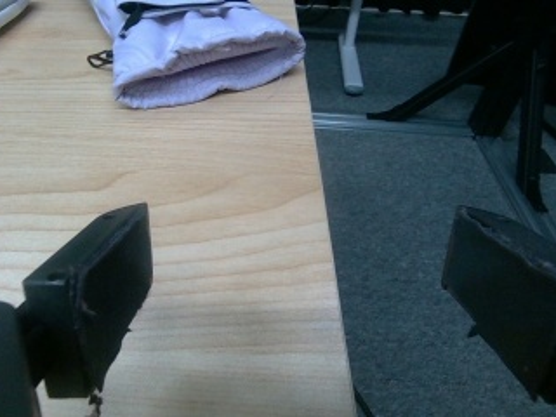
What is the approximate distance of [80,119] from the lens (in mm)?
203

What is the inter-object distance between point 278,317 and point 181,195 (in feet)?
0.235

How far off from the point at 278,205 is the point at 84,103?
0.137 meters

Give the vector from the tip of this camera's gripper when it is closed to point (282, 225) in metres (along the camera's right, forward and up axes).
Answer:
(-0.002, 0.046, 0.002)

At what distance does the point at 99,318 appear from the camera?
6.9 centimetres

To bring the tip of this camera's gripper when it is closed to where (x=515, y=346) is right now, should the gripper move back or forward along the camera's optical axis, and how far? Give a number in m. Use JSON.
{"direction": "back", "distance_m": 0.037}

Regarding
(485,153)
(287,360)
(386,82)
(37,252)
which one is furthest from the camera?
(386,82)

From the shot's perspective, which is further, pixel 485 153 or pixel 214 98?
pixel 485 153

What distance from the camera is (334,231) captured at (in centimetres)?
95.7

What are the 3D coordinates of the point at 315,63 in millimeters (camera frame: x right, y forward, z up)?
(155, 1587, 607)

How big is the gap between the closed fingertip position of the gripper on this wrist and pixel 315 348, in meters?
0.040

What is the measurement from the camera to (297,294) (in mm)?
136

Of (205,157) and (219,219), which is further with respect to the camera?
(205,157)

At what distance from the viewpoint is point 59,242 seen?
14.4cm

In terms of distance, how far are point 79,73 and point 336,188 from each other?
34.54 inches

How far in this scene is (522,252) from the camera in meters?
0.074

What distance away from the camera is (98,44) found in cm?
26.7

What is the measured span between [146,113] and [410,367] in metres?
0.729

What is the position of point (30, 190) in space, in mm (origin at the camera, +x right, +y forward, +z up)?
(-112, 163, 8)

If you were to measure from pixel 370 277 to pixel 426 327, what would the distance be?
0.153m

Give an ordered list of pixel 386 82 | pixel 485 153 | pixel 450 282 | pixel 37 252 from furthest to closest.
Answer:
pixel 386 82
pixel 485 153
pixel 37 252
pixel 450 282

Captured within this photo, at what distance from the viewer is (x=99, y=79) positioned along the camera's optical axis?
0.763 feet

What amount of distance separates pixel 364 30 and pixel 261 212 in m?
1.959

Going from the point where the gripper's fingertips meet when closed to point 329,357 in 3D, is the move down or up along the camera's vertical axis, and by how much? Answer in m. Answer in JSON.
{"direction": "down", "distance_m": 0.039}

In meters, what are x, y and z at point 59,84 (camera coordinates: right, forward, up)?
(-0.136, 0.227, 0.077)

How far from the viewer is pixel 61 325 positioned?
0.062 m

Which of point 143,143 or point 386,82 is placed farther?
point 386,82
